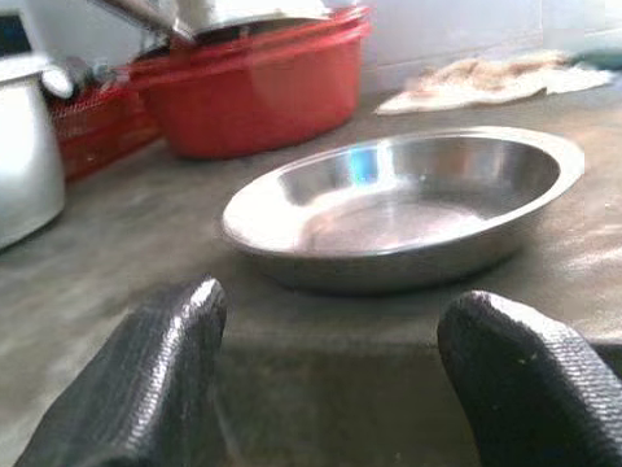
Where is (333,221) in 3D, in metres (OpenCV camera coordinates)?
(0.013, -0.007, 0.302)

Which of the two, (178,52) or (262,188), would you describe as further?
(178,52)

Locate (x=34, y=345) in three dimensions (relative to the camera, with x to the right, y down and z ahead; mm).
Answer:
(-132, 53, 246)

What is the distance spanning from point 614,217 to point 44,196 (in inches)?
15.58

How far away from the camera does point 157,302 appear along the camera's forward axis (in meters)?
0.08

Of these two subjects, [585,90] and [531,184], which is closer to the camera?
[531,184]

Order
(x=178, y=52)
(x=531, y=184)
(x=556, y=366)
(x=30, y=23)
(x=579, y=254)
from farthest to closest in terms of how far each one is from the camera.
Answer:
(x=30, y=23), (x=178, y=52), (x=531, y=184), (x=579, y=254), (x=556, y=366)

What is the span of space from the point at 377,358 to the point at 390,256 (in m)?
0.04

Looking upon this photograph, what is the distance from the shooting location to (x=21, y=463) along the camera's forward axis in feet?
0.19

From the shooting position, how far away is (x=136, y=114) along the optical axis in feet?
2.23

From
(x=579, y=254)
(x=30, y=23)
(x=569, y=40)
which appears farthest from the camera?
(x=30, y=23)

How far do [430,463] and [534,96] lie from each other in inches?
16.08

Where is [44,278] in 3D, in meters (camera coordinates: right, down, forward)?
(-0.168, 0.028, 0.327)

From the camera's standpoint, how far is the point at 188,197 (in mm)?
433

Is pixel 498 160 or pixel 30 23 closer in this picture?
pixel 498 160

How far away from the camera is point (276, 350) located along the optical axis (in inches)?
8.41

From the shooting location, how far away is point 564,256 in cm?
22.7

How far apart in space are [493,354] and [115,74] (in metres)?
0.52

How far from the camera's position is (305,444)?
23.5 centimetres

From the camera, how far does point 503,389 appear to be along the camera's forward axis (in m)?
0.08

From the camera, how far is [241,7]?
1.656 ft

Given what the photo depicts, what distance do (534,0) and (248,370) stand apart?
608 mm

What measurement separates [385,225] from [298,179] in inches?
2.48
